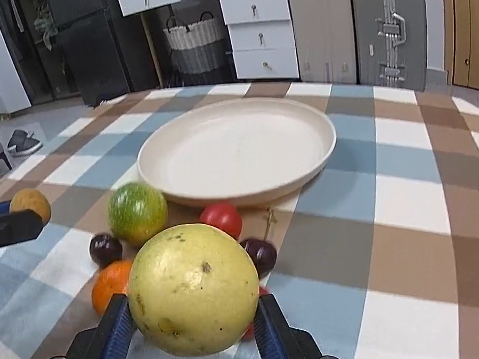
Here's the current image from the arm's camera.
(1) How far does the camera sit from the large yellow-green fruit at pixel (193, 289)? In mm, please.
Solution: 95
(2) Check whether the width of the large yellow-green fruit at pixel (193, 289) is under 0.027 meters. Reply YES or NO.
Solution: NO.
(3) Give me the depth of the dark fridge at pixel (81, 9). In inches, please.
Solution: 66
